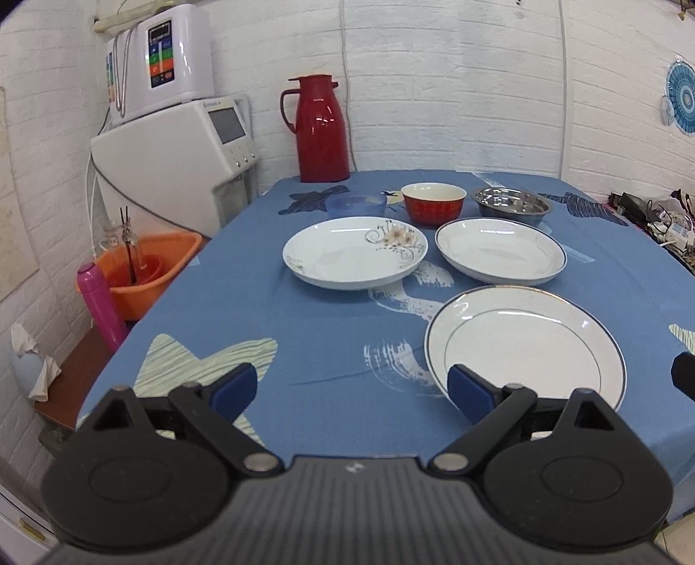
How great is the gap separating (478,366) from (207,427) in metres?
0.23

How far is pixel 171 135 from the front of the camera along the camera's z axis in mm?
627

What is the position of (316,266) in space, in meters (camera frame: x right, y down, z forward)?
(-0.053, -0.029, 0.412)

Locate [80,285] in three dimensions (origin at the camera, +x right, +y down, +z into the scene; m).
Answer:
(-0.539, -0.006, 0.454)

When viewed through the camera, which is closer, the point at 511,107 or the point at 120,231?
the point at 120,231

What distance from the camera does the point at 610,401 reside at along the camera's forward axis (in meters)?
0.18

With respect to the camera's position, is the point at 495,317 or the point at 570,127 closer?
the point at 495,317

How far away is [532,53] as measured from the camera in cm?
66.1

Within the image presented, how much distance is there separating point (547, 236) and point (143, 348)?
532 millimetres

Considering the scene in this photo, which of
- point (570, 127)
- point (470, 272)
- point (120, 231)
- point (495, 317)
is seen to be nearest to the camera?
point (495, 317)

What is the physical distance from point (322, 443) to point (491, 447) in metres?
0.17

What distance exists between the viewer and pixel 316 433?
0.21 meters

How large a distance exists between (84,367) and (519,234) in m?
0.86

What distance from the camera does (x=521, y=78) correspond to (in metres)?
0.71

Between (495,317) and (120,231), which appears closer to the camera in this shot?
(495,317)

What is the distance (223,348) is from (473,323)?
0.24 metres

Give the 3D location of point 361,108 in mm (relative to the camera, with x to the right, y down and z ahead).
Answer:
(9, -505, 812)

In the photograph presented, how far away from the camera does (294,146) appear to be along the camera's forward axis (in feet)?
2.87

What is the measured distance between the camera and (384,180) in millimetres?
794

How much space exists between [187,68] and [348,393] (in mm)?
806

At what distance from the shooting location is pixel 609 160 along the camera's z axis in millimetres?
799

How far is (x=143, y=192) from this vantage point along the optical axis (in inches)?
27.77

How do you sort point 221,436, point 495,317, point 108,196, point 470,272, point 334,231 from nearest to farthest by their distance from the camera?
point 221,436, point 495,317, point 470,272, point 334,231, point 108,196
